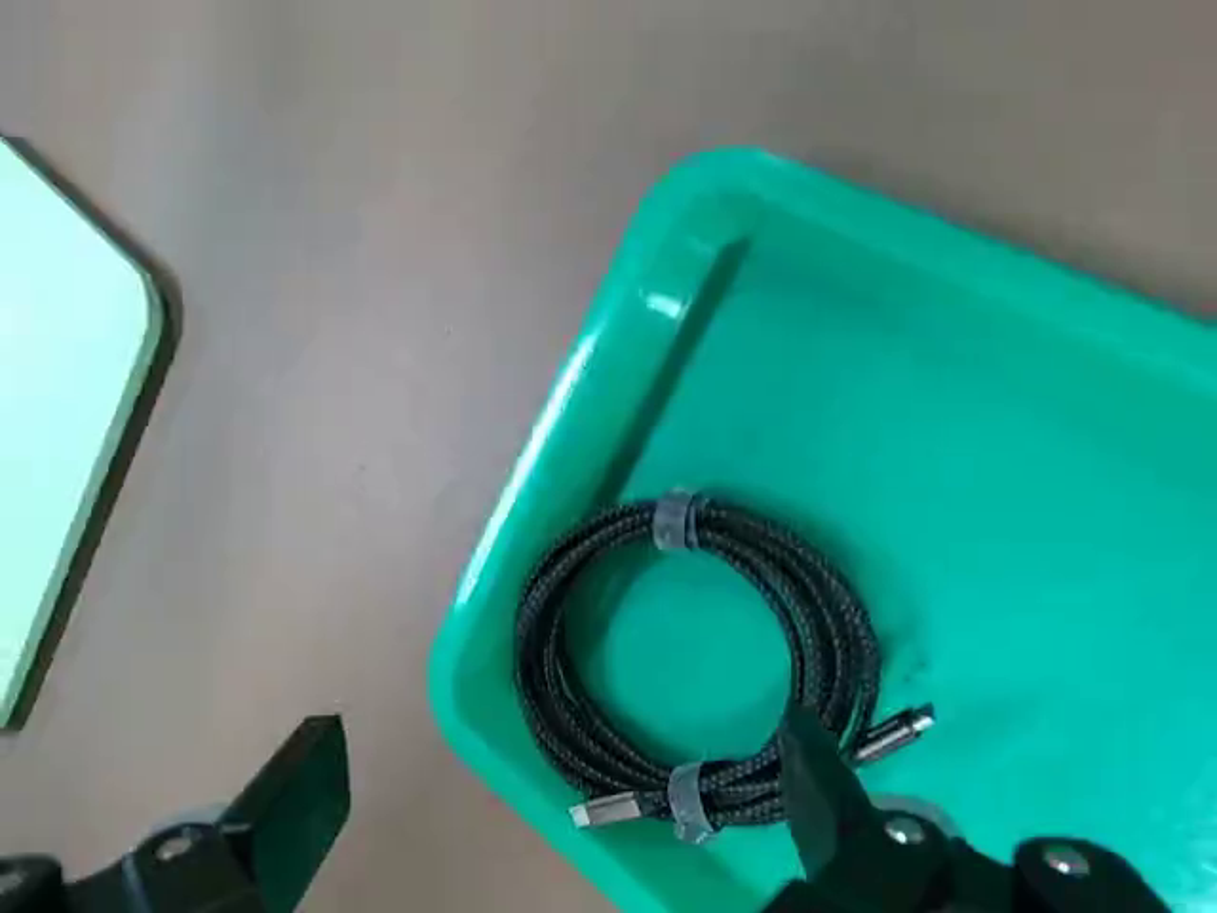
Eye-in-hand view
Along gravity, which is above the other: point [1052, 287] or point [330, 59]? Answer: Point [1052, 287] is higher.
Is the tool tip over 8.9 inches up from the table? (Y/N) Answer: N
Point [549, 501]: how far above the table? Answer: It's 0.8 inches up.
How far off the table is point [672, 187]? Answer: It's 1.0 inches up.
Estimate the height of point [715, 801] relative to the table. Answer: Its height is 0.8 inches.
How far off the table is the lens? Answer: It's 10.8 inches up.
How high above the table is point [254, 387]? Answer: It's 0.0 inches up.
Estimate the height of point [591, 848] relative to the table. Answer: Its height is 1.1 inches.
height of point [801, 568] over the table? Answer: It's 0.7 inches up.
